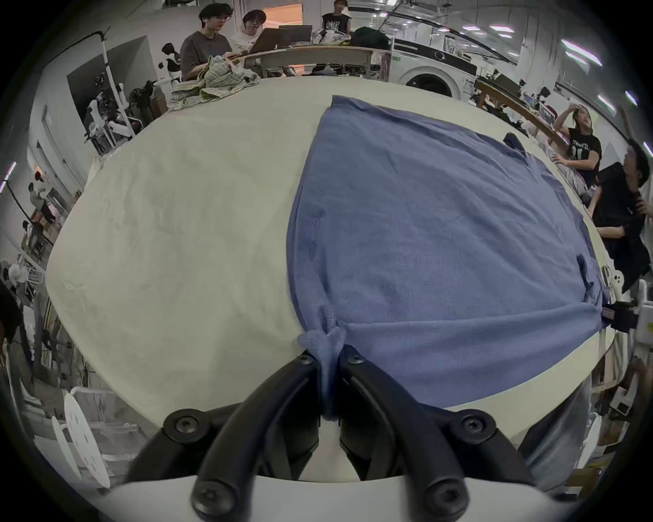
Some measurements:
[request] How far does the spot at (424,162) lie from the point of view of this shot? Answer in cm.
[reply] 21 cm
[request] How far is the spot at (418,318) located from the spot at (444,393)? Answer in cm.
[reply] 8 cm
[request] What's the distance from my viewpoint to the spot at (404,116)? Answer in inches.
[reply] 10 in
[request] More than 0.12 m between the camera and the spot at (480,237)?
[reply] yep
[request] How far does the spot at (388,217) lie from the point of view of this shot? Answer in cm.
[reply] 18 cm
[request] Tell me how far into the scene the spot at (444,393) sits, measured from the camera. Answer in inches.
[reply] 5 in
